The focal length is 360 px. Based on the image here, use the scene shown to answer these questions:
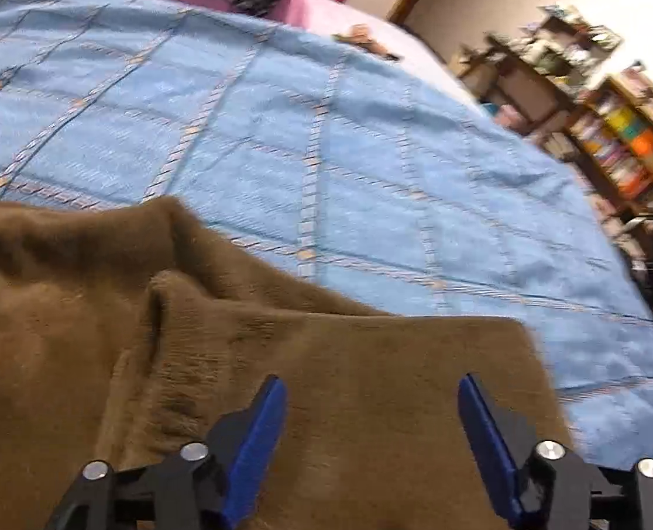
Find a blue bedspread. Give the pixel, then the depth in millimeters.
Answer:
(318,135), 400 millimeters

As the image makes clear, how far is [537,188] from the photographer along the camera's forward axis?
609 millimetres

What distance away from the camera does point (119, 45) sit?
0.346 metres

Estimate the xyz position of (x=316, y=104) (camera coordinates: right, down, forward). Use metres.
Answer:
(-0.018, -0.208, 0.436)

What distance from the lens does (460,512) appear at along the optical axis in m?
0.141

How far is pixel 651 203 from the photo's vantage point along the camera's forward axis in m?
1.505

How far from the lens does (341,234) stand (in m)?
0.311

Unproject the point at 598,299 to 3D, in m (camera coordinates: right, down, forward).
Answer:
(0.446, 0.051, 0.468)

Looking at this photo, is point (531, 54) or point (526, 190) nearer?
point (526, 190)

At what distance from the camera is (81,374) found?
0.480 ft

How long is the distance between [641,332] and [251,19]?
0.872m

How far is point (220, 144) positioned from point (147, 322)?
8.55 inches

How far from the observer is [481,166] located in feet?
1.802

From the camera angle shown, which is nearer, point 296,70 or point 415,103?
point 296,70

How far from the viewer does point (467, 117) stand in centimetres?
62.3

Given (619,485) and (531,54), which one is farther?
(531,54)

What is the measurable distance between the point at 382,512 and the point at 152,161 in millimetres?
295

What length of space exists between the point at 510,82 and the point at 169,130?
11.755 ft
